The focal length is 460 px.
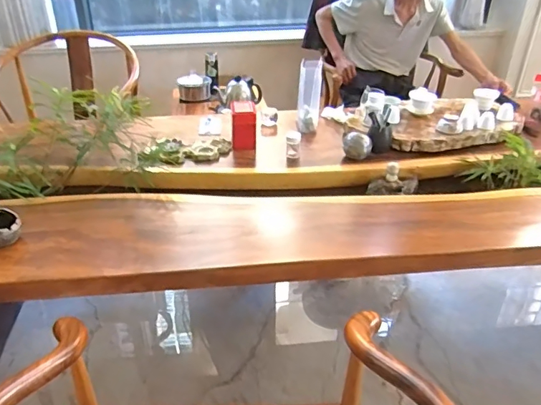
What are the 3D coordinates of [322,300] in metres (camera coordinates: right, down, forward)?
(0.208, 0.402, 1.906)

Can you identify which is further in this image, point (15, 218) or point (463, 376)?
point (463, 376)

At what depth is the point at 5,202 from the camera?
48.12 inches

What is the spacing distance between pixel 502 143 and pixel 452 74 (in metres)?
0.82

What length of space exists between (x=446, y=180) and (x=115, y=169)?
0.98 meters

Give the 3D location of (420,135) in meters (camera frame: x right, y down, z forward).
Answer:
(0.496, -0.222, 1.572)

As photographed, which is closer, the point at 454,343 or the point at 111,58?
the point at 454,343

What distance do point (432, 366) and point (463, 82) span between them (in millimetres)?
1289

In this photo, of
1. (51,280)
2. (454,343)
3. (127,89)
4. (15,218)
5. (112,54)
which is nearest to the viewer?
(51,280)

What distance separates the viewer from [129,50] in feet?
6.76

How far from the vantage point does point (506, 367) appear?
1.59 metres

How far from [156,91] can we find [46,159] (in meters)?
1.34

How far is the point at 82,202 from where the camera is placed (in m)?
1.25

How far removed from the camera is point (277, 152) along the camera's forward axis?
5.585ft

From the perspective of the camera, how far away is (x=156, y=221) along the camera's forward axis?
1.17m

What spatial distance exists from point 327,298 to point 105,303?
2.914 feet

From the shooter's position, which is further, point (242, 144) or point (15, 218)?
point (242, 144)

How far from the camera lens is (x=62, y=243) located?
107.8 centimetres

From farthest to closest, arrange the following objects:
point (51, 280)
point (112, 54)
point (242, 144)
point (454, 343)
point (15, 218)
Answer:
point (112, 54) → point (454, 343) → point (242, 144) → point (15, 218) → point (51, 280)

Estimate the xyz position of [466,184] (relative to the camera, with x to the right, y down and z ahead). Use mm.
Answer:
(571, -53, 1395)

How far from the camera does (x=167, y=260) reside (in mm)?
1052

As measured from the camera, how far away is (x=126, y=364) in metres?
1.58

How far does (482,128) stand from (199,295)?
1.20 m
